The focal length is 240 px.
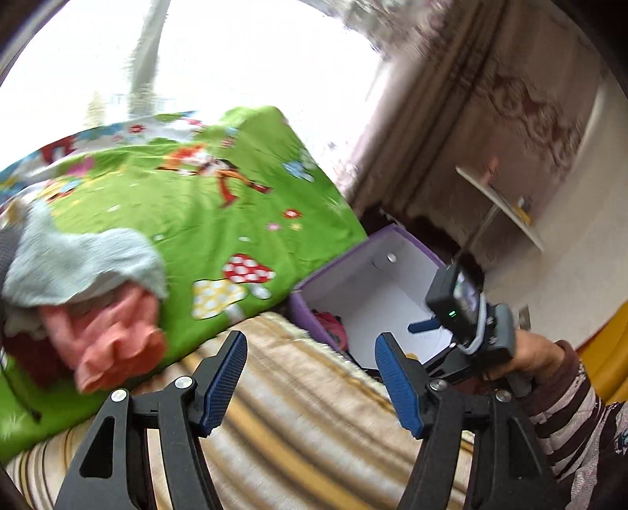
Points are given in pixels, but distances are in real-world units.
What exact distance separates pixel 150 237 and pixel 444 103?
174.7 cm

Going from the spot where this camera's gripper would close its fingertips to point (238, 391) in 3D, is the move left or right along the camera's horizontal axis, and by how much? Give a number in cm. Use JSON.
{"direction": "left", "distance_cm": 4.9}

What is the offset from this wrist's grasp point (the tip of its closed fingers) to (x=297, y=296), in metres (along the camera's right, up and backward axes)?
(-0.014, 0.005, -0.153)

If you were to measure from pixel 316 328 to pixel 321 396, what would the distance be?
114 millimetres

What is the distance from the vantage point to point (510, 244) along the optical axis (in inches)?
54.11

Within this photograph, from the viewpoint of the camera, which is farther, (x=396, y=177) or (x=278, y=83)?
(x=396, y=177)

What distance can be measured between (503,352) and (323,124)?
1098 millimetres

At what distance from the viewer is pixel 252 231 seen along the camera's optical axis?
34.2 centimetres

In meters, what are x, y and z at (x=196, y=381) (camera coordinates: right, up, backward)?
(-0.041, -0.039, -0.074)

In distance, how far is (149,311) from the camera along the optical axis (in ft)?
0.579

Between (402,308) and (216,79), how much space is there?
2.678ft

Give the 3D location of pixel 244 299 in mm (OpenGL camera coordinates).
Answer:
(-72, -32, -261)

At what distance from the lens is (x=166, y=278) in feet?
0.814

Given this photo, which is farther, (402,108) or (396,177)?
(396,177)

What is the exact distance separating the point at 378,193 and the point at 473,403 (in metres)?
1.775

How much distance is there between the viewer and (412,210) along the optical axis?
5.773 ft

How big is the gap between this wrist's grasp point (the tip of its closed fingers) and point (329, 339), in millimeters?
136

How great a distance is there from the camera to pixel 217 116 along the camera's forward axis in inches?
20.49

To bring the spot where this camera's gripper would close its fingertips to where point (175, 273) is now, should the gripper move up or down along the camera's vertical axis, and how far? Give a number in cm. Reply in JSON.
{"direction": "up", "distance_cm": 3.2}

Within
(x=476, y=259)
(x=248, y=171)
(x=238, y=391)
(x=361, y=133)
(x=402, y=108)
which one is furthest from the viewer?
(x=476, y=259)

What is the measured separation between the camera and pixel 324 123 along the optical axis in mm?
962

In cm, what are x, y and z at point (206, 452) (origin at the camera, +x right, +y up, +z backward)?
(-6.2, -10.9, -10.6)

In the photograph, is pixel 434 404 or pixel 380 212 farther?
pixel 380 212

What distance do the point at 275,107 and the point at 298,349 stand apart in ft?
1.660

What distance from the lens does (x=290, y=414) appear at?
0.137 meters

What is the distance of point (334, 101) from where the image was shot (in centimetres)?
87.8

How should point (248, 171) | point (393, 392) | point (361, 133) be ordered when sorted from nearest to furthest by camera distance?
1. point (393, 392)
2. point (248, 171)
3. point (361, 133)
